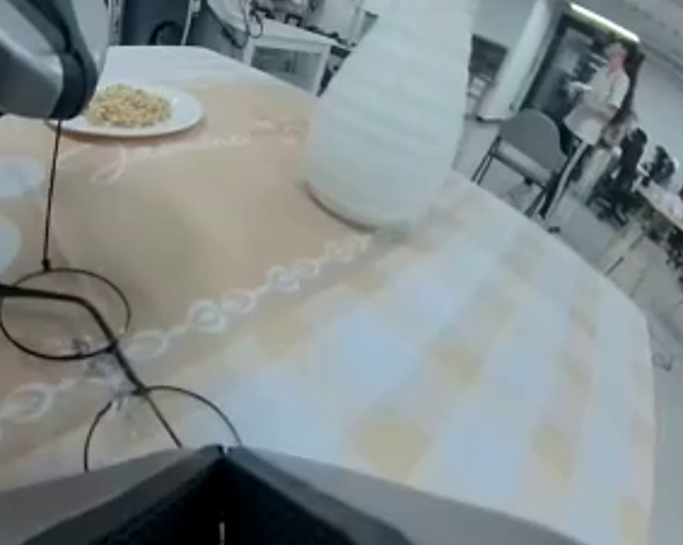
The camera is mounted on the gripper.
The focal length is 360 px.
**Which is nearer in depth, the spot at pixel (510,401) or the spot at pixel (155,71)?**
spot at pixel (510,401)

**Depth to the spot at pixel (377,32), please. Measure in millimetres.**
211

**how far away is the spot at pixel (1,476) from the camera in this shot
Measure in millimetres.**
73

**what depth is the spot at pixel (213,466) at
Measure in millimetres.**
98

